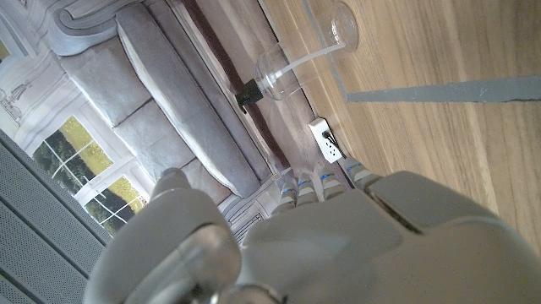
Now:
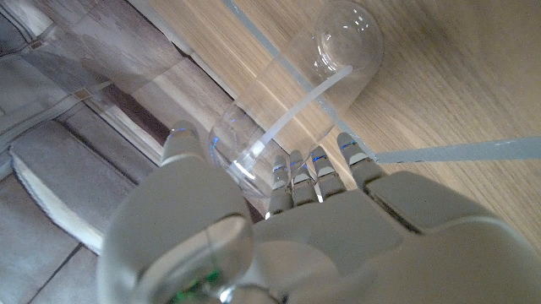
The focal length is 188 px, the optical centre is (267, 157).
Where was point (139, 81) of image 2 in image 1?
out of view
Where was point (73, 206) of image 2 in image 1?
[150, 71]
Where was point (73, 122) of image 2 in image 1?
[153, 8]
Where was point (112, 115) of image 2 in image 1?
[180, 11]
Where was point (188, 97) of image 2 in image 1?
[235, 13]
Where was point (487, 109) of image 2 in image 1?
[381, 69]
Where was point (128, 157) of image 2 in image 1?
[186, 49]
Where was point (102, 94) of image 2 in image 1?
out of view
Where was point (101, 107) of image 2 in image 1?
[172, 2]
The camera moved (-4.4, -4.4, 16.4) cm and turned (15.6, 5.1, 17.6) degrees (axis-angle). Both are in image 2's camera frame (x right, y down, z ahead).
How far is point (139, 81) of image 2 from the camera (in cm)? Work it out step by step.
In image 1: out of view, so can't triangulate
Estimated depth ≈ 42.7 cm
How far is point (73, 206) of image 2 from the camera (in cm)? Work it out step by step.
In image 1: (150, 71)
Lens distortion: small, but non-square pixels can throw off triangulation
Estimated depth ≈ 33.2 cm
